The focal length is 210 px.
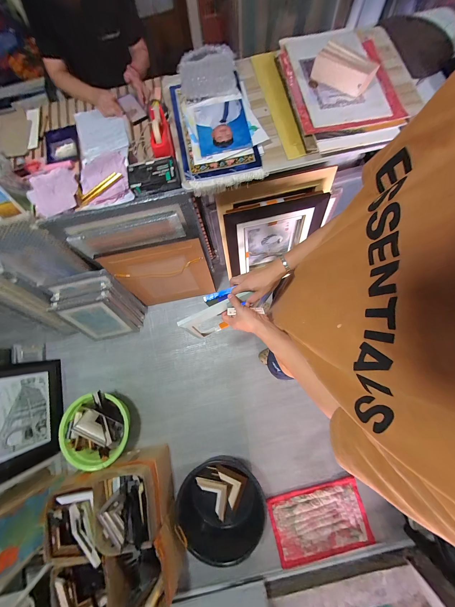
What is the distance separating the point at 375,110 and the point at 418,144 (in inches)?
35.97

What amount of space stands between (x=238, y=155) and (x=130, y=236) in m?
0.577

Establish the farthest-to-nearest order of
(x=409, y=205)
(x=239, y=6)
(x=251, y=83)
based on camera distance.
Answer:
(x=239, y=6)
(x=251, y=83)
(x=409, y=205)

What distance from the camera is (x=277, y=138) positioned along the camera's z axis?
33.24 inches

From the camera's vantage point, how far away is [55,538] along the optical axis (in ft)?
3.342

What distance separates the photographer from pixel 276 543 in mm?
1179

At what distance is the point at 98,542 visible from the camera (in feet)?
3.273

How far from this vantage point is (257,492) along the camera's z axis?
123.1 cm

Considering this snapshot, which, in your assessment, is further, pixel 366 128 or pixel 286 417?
pixel 286 417

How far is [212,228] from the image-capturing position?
1166 mm

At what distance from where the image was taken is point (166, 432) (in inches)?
51.92

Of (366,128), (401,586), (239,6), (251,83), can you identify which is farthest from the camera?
(239,6)

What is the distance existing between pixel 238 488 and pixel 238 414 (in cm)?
37.3

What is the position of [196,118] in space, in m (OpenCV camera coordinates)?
(-0.127, -0.754, 0.871)

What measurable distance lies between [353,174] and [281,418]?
1.415m

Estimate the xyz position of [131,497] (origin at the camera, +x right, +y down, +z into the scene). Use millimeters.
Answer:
(-459, 928, 1021)

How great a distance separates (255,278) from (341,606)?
1.729 meters

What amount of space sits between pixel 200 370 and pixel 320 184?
1233 mm

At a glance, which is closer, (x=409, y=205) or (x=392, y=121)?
(x=409, y=205)

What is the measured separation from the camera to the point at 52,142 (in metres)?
0.893

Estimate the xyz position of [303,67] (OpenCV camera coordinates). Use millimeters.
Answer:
(301, -940, 851)

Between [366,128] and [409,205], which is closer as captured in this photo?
[409,205]

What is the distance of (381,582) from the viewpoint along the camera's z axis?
1.076m
